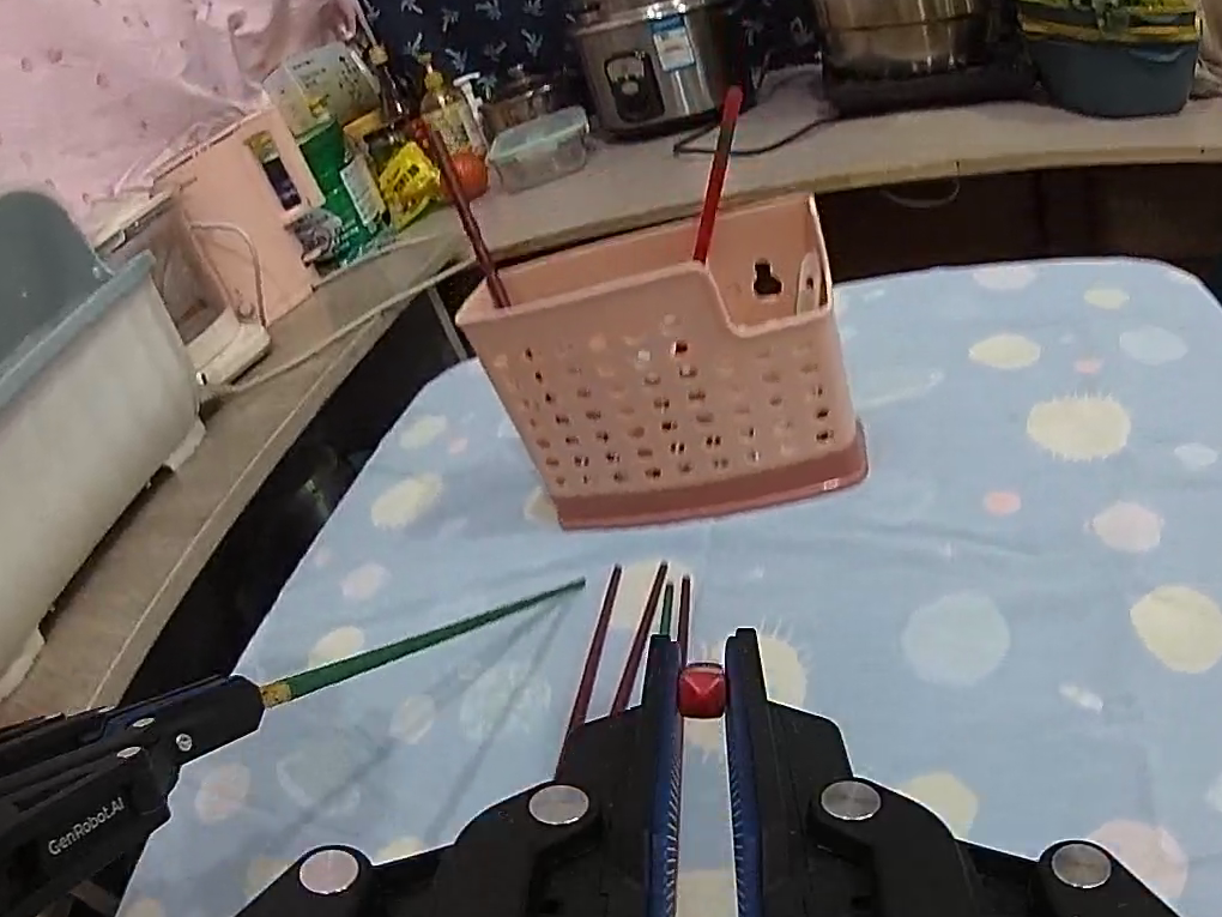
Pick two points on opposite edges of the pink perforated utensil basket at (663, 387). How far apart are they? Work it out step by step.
True size ~ 15.8 cm
Edges: (629, 235), (697, 517)
Size in the image = sqrt((697 - 629)**2 + (517 - 235)**2) = 290 px
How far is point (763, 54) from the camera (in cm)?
117.0
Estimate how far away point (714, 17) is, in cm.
90.0
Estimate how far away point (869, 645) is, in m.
0.315
